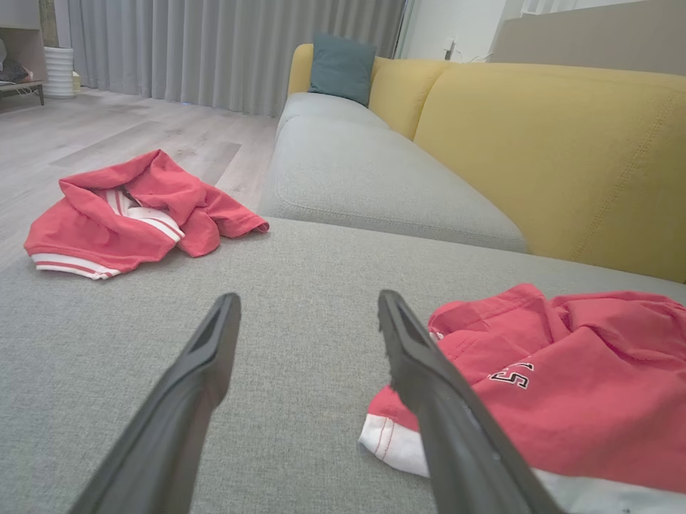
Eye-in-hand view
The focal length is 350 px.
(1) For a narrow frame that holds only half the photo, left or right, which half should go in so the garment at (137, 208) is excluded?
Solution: right
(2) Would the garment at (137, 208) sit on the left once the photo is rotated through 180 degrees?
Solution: no
